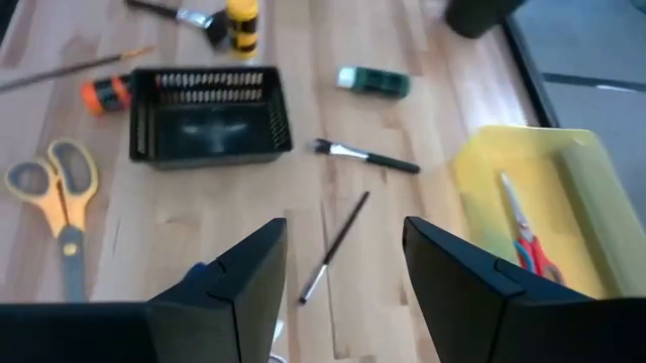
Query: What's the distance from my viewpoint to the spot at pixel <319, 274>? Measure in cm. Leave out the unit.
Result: 34.5
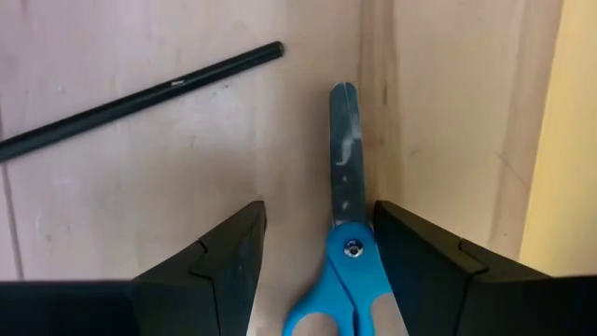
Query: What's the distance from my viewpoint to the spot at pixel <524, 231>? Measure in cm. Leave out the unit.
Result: 11.3
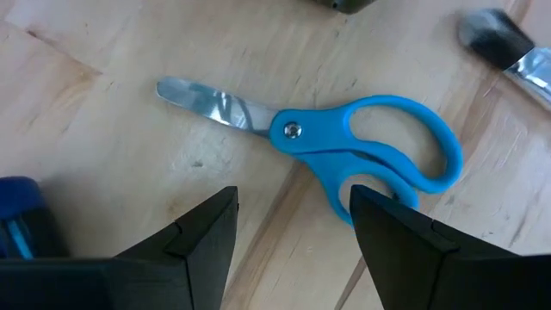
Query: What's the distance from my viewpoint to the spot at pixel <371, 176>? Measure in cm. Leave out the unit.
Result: 11.6
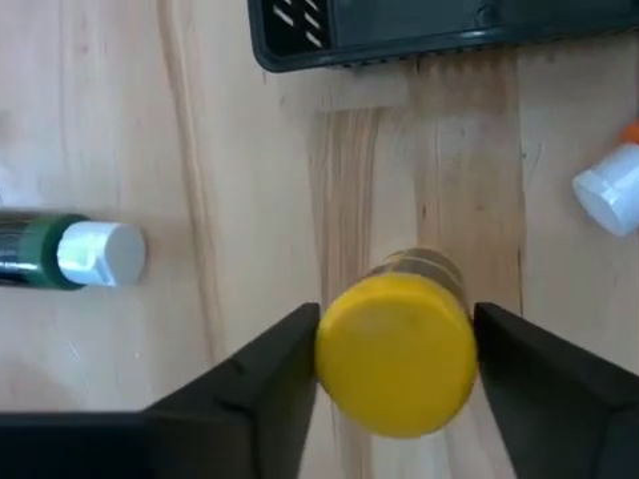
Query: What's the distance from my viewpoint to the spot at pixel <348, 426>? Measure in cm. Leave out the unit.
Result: 19.6
